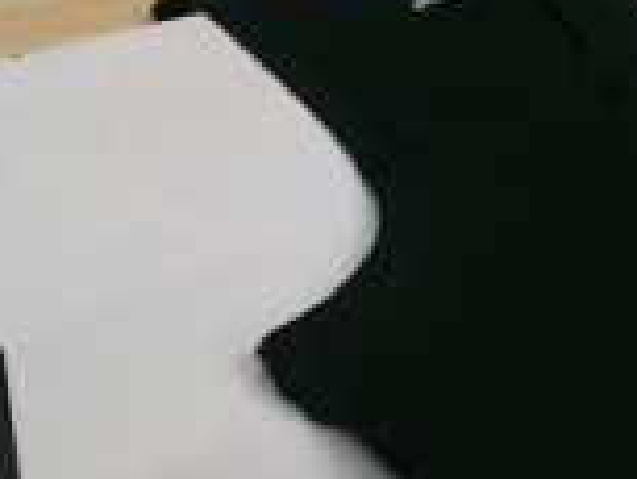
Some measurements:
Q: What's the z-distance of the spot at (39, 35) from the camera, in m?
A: roughly 0.429 m
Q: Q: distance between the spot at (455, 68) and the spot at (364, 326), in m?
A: roughly 0.163 m
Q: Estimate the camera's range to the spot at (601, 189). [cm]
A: roughly 33.3 cm
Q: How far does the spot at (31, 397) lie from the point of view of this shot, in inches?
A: roughly 9.7 in
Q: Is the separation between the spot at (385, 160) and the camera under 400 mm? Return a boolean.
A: true
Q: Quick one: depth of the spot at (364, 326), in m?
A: roughly 0.268 m
